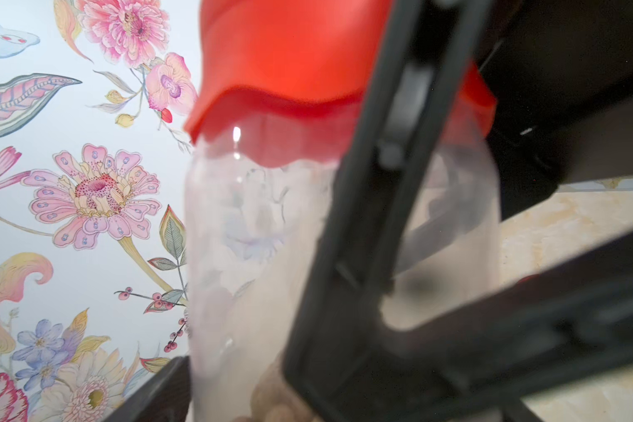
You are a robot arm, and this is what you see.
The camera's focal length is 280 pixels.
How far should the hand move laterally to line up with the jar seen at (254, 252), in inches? left: 0.7 inches
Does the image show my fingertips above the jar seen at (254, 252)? no
